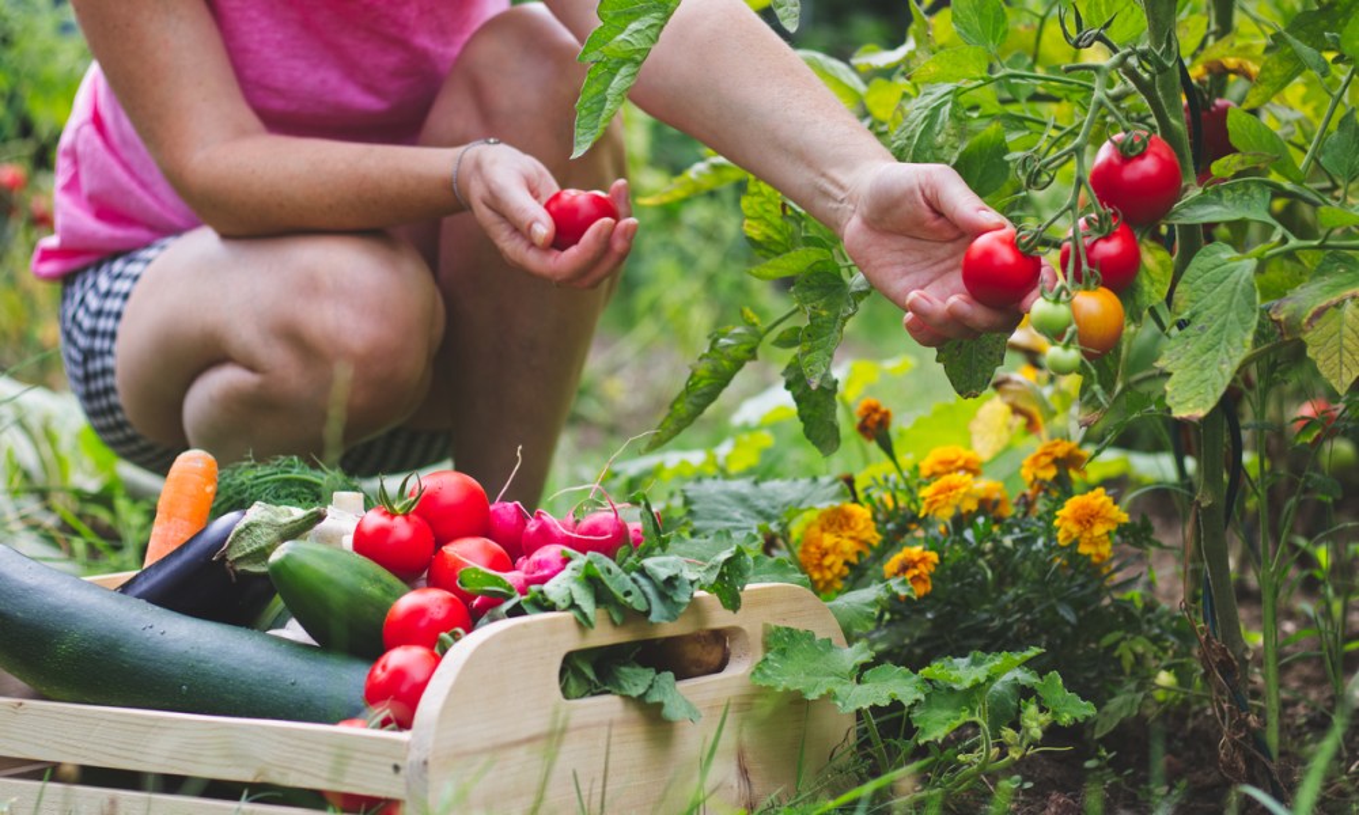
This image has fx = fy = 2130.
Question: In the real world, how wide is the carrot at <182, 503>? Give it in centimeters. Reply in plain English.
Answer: Somewhere near 4 cm.

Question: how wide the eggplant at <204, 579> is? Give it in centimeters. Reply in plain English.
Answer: Just about 7 cm.

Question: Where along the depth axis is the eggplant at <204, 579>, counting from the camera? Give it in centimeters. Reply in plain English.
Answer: It's roughly 149 cm from the lens.

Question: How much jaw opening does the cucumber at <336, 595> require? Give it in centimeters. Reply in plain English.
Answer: The cucumber at <336, 595>: about 6 cm.

